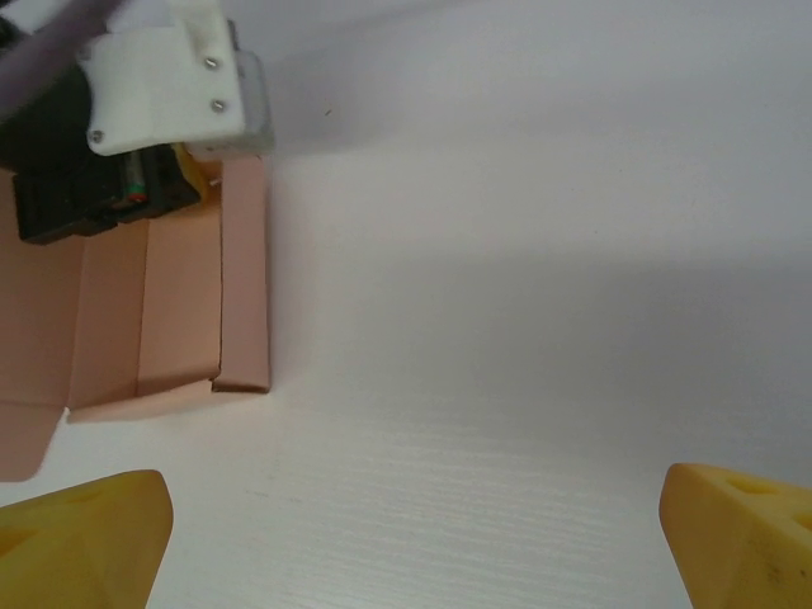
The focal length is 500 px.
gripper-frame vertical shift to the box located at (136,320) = Down 0.07 m.
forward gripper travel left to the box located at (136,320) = 0.20 m.
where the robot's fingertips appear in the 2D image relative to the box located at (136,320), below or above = Below.
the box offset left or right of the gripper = Left 0.17 m.
